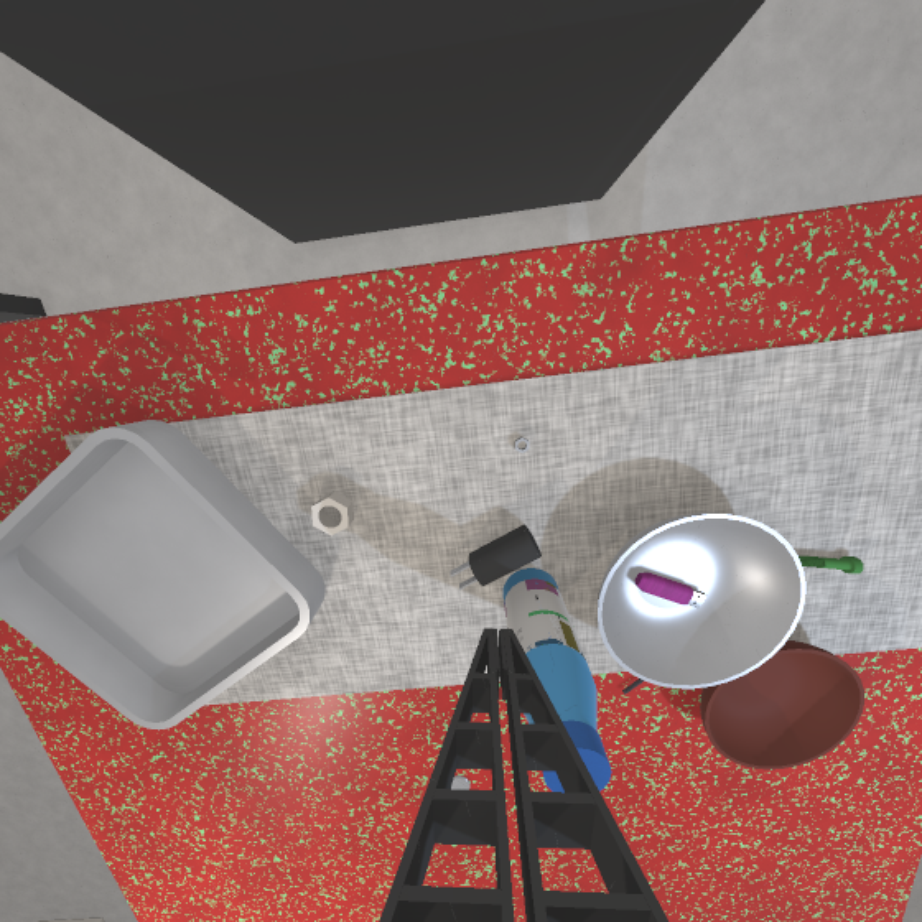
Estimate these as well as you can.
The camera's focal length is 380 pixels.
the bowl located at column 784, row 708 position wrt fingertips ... 0.25 m right, then 0.17 m down, then 0.12 m forward.
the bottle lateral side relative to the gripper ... Right.
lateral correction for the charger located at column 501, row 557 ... Right.
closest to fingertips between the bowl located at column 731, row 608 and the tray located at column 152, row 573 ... The bowl.
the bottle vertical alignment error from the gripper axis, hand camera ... 0.05 m down.
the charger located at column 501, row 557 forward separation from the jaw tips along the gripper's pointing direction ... 0.11 m.
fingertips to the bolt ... 0.28 m.
